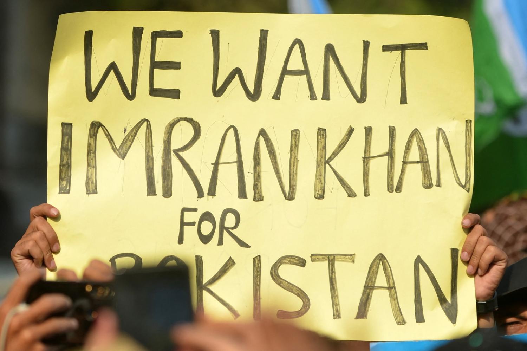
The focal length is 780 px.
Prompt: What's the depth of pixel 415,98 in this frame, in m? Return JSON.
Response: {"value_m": 1.212}

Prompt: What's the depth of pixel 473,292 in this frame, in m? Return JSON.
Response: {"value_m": 1.188}

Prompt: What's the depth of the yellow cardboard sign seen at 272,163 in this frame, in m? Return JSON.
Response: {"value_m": 1.207}

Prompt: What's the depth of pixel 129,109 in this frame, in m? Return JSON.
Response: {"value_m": 1.210}

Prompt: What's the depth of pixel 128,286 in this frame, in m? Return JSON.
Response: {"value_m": 0.900}

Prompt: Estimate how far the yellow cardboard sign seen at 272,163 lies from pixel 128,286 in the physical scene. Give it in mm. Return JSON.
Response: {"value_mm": 380}

